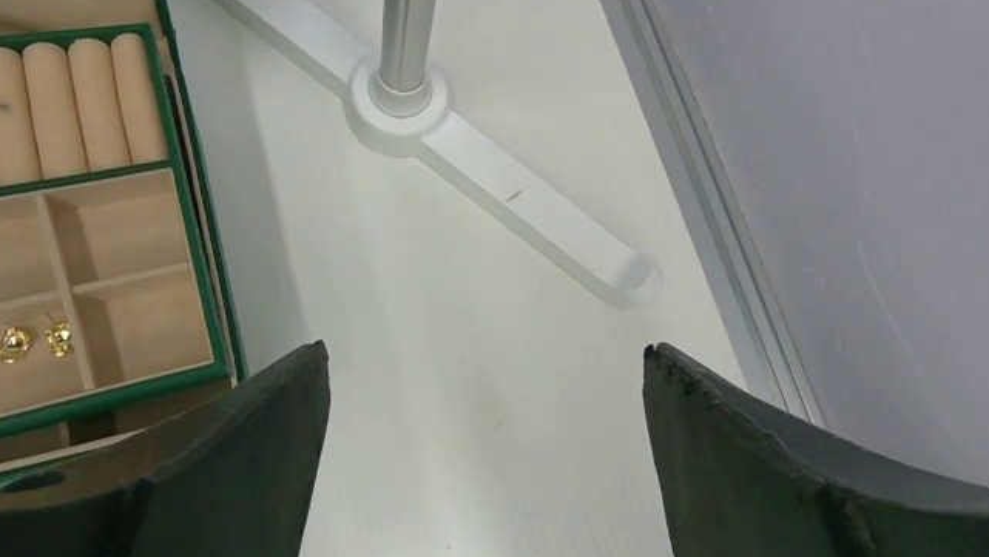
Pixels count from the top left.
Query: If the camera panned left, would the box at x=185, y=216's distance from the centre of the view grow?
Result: no
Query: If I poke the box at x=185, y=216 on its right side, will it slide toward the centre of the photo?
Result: no
